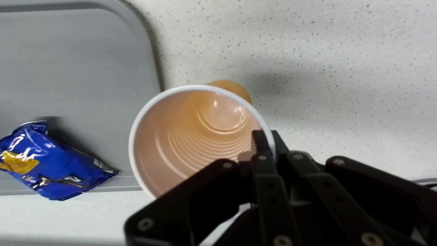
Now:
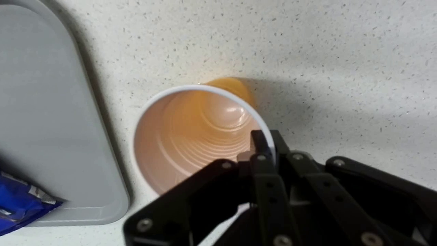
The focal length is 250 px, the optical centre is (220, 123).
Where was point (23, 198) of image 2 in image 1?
[90, 168]
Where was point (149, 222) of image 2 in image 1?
on the gripper
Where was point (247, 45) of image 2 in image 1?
[288, 43]
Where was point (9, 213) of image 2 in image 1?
[79, 180]
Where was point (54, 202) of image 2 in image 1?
[112, 171]
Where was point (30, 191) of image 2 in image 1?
[94, 162]
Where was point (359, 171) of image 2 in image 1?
on the gripper
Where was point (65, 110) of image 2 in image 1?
[129, 95]
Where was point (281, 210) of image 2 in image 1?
on the gripper
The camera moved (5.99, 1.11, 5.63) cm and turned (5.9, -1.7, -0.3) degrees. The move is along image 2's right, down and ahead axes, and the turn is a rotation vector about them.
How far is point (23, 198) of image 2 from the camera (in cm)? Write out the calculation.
Match in image 1: (90, 168)
Lens distortion: small
Corrected for the turn = (90, 168) rotated by (-5.9, 1.7, 0.3) degrees = (96, 194)
Disparity in x = 96 - 23 = 73 px
Pixels from centre = 96 - 220 = -124 px
Depth = (focal length × move right - pixels from centre × move ahead) / disparity = (250 × 5.99 - (-124) × 5.63) / 73 = (1497.5 - (-698.12)) / 73 = 2195.62 / 73 = 30.1 cm
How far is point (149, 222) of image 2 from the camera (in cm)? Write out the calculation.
Match in image 1: it moves with the camera, so can't triangulate
Depth ≈ 8.7 cm
